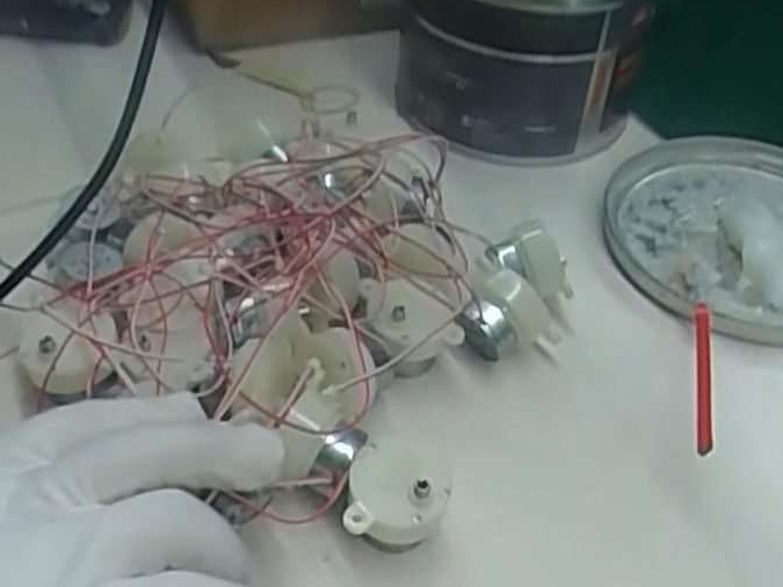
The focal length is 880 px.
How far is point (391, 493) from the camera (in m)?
0.266
